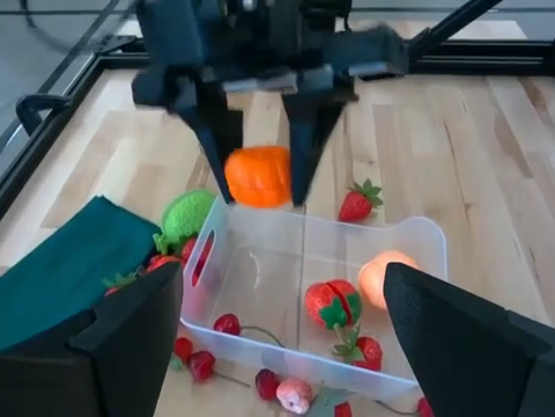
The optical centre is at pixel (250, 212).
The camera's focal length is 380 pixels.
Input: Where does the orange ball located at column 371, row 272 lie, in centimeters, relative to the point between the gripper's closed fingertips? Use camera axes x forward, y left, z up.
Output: [21.7, -9.6, -3.4]
